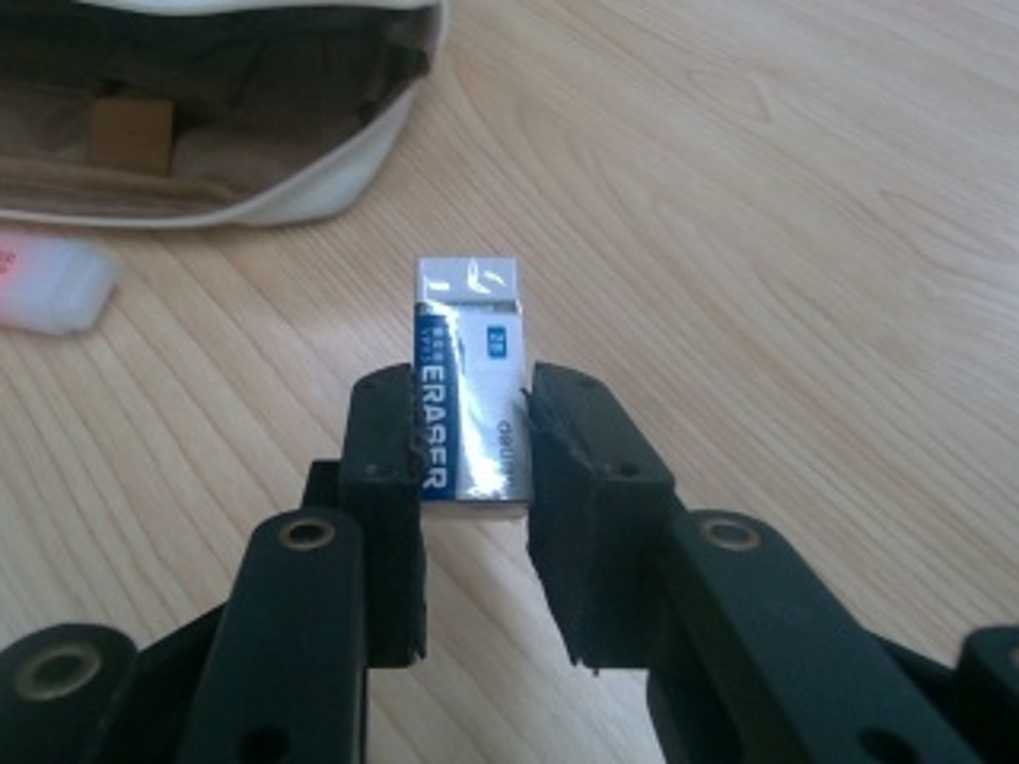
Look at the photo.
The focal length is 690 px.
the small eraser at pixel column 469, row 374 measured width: 1.4 cm
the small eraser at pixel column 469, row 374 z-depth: 9.3 cm
